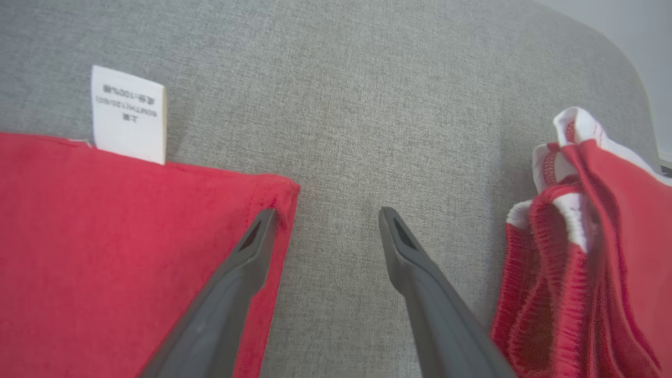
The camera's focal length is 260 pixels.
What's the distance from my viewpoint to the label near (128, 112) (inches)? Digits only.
3.7
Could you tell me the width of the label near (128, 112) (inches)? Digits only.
1.1
